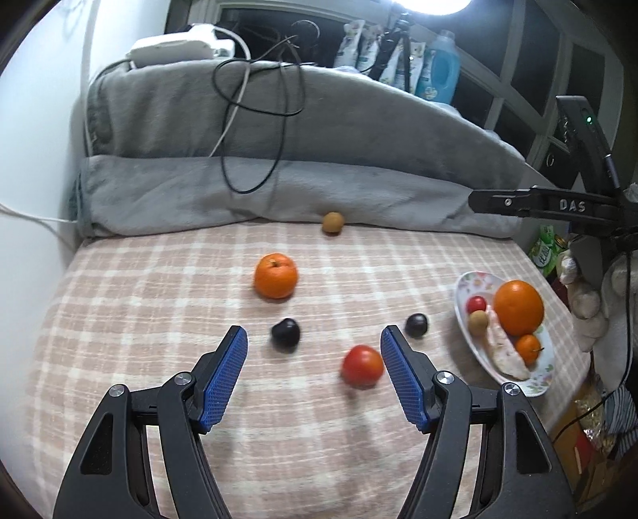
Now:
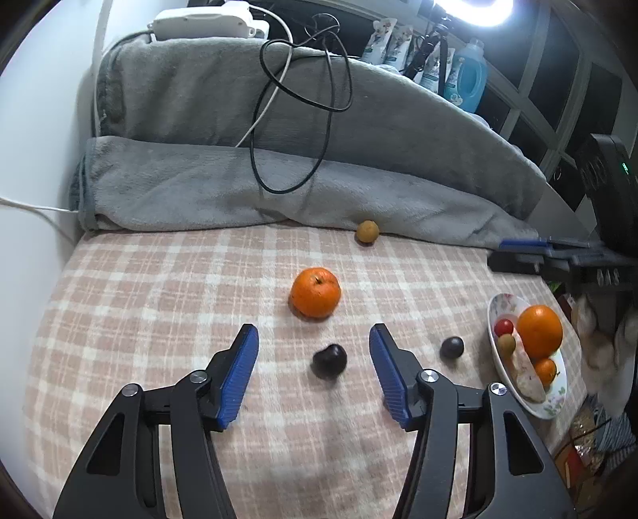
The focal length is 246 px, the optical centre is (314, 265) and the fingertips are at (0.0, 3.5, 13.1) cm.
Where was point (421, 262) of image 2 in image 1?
[389, 248]
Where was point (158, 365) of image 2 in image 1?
[141, 341]
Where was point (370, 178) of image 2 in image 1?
[332, 173]
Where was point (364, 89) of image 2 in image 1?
[318, 91]
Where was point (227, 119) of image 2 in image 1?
[200, 133]
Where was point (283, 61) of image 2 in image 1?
[241, 76]
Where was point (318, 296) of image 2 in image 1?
[274, 277]
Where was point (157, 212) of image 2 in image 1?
[144, 218]
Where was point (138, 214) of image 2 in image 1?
[127, 221]
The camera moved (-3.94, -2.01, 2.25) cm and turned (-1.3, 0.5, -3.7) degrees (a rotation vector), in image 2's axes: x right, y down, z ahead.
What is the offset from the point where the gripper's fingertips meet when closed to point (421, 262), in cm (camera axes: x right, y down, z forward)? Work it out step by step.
Match in image 1: (389, 248)
Lens distortion: too large to triangulate
Estimated depth ≈ 29.6 cm
Right of the camera ≈ 13.8 cm
Down from the camera ≈ -0.3 cm
Offset = (right, down, depth) − fingertips = (13.8, -0.3, 29.6) − (0.0, 3.5, 13.1) = (13.8, -3.8, 16.5) cm
Between the fingers? no
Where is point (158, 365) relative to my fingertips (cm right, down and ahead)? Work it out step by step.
Match in image 1: (141, 341)
Lens distortion: too large to triangulate
Estimated depth ≈ 13.7 cm
Right of the camera ≈ -11.0 cm
Down from the camera ≈ 7.0 cm
Offset = (right, down, depth) − fingertips = (-11.0, 7.0, 13.7) − (0.0, 3.5, 13.1) = (-11.0, 3.5, 0.6) cm
Between the fingers? no
